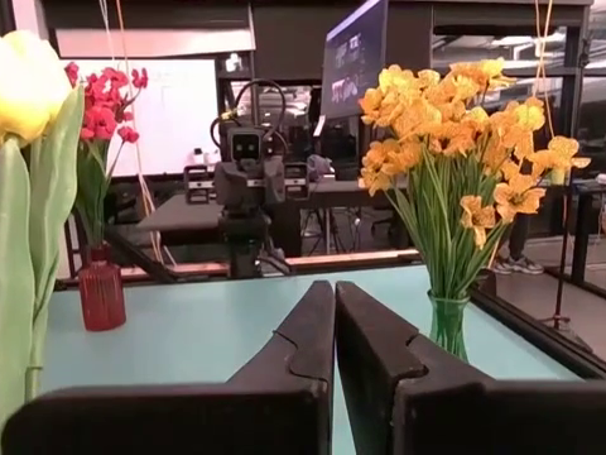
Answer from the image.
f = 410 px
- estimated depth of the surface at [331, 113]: 1509 mm
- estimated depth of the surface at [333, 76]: 1446 mm
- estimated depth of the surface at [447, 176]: 320 mm
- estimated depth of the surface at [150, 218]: 1141 mm
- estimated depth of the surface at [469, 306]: 644 mm
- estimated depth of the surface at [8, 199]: 125 mm
